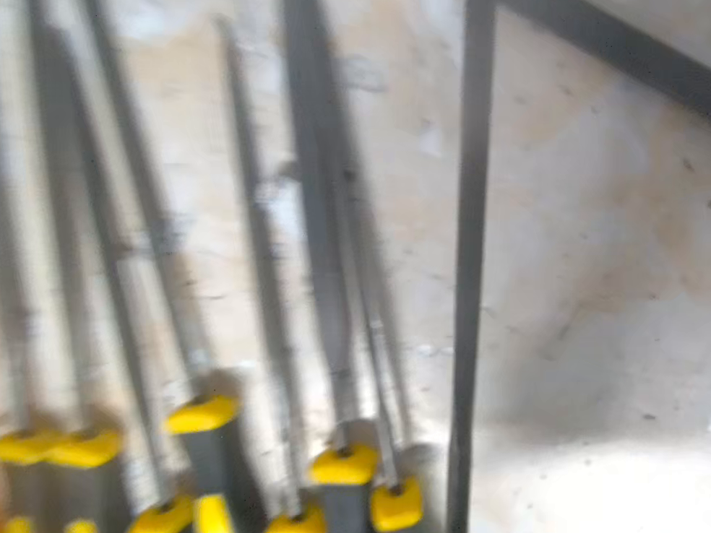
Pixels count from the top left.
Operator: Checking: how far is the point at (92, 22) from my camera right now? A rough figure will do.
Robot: 13 centimetres
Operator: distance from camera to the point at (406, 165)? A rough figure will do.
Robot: 11 centimetres
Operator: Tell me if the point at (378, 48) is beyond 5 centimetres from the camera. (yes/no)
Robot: yes
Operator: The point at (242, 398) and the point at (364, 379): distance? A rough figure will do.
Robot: 4 centimetres
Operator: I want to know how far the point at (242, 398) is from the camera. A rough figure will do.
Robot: 14 centimetres
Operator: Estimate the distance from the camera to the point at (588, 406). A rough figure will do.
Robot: 11 centimetres
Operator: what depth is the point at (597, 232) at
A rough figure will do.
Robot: 10 centimetres
